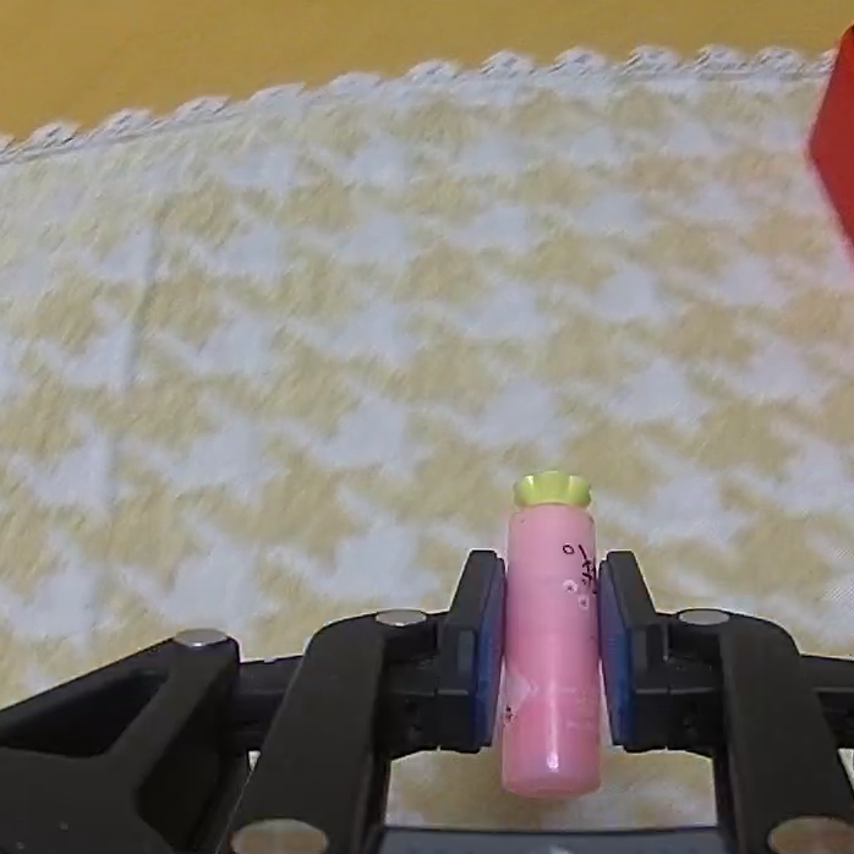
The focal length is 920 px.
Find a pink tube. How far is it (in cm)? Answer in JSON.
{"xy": [554, 658], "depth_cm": 14.1}
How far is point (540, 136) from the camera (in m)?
0.382
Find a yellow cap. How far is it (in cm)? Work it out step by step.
Position in the image: (554, 487)
Edge pixels: (515, 488), (590, 490)
Apparent size = √((590 − 515)² + (490 − 488)²) = 75 px
Physical size ≈ 1.4 cm
Depth = focal length × physical size ÷ apparent size = 920 × 1.4 ÷ 75 = 17.2 cm
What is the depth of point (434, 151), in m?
0.368
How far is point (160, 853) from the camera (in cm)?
5.6
